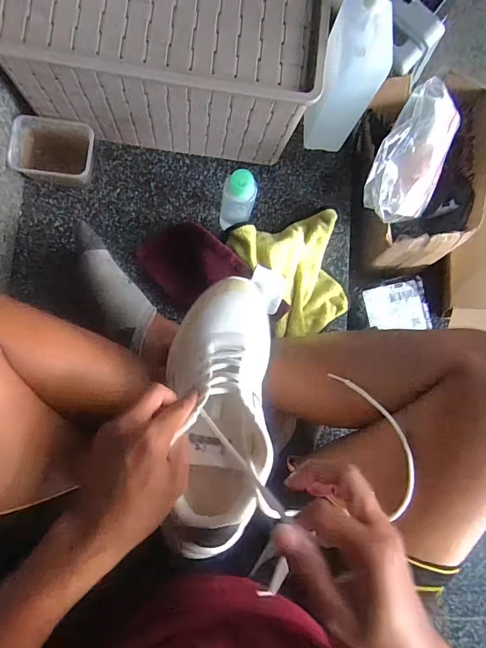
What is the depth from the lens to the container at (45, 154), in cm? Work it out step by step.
Edge pixels: (8, 143), (92, 157)
Actual size across the line of sight ~ 12.1 cm
Size in the image = sqrt((92 - 8)**2 + (157 - 143)**2) = 85 px
Focal length ~ 410 px
Distance = focal length * actual size / size in the image = 410 * 12.1 / 85 = 58.4 cm
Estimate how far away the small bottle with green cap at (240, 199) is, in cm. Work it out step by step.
Edge pixels: (240, 168), (231, 227)
Actual size across the line of sight ~ 8.2 cm
Size in the image = sqrt((240 - 231)**2 + (227 - 168)**2) = 60 px
Distance = focal length * actual size / size in the image = 410 * 8.2 / 60 = 56.0 cm
